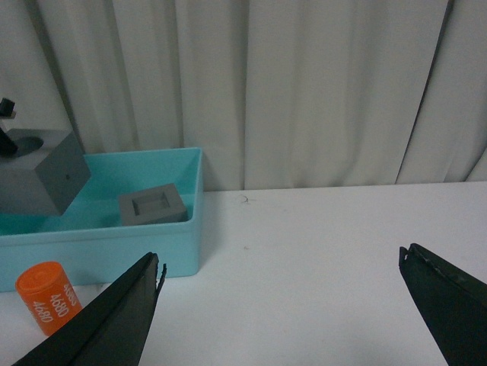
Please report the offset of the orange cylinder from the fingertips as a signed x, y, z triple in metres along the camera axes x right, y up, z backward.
(-0.222, -0.086, -0.222)
